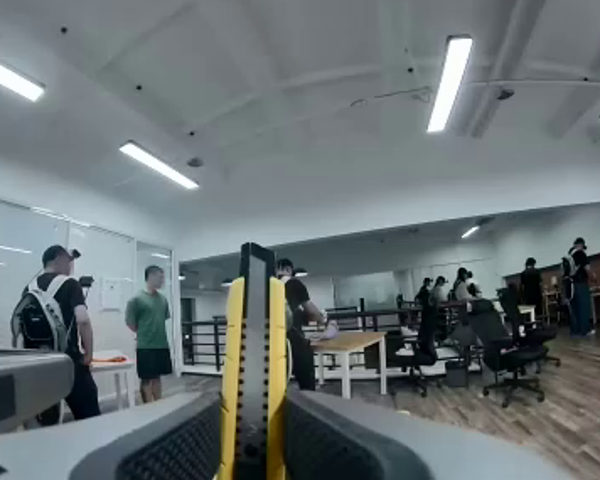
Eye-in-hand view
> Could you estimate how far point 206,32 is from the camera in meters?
2.19 metres
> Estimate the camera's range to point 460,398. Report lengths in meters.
2.36 metres
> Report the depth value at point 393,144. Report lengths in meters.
4.11 metres
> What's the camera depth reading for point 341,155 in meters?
4.27 metres
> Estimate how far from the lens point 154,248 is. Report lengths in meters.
4.05 metres
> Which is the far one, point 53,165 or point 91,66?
Point 53,165
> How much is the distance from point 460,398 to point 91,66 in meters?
5.42 metres
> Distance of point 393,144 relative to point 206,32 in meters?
3.15 metres
